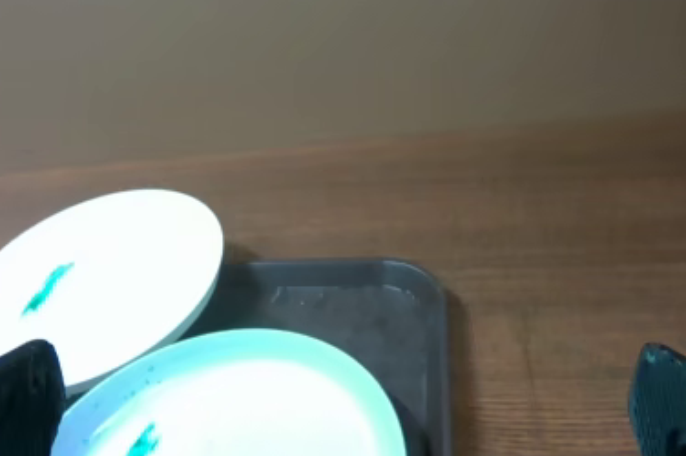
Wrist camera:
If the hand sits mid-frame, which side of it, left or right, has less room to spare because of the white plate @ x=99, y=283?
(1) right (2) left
2
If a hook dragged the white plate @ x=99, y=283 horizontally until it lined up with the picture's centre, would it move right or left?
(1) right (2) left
1
